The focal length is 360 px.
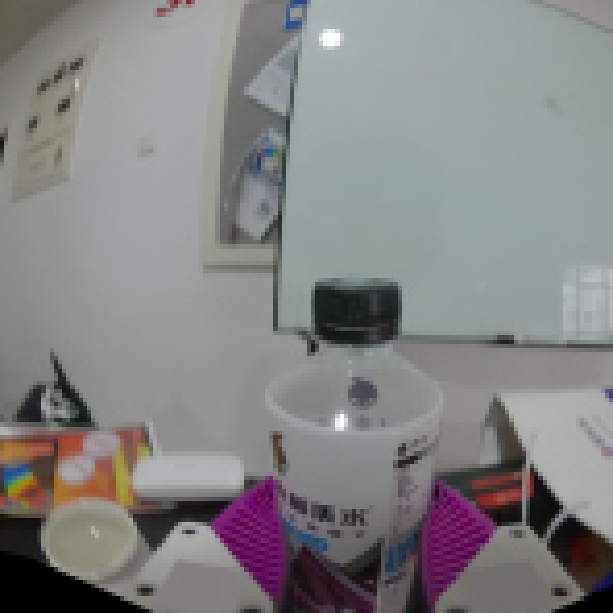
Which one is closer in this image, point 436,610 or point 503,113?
point 436,610

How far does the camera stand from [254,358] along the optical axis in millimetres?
1158

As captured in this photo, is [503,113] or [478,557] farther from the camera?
[503,113]

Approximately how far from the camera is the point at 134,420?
4.283 ft

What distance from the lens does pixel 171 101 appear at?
108.4 centimetres

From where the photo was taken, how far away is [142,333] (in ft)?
4.040

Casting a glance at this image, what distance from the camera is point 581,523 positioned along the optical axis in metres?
0.196

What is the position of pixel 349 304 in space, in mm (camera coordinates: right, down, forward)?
(12, -1, 98)

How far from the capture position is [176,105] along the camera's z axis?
3.553 ft

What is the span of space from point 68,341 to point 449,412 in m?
1.539

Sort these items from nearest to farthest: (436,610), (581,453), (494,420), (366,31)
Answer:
(436,610)
(581,453)
(494,420)
(366,31)

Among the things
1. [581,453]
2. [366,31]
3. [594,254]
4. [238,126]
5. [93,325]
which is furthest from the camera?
[93,325]

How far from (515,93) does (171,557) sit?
828 mm

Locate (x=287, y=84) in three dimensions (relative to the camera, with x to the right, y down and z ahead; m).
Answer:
(-0.080, -0.697, 0.983)

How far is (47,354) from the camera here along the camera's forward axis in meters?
1.368

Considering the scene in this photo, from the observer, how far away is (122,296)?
1.226 meters

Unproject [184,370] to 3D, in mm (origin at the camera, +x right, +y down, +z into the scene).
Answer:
(-437, 217, 1219)

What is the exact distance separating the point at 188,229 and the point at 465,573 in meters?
1.199

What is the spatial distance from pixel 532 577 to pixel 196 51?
58.83 inches

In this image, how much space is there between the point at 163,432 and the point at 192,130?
110.9 centimetres

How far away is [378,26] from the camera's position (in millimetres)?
592

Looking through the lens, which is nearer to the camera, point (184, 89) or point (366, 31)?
point (366, 31)

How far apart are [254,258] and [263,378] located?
1.267 feet
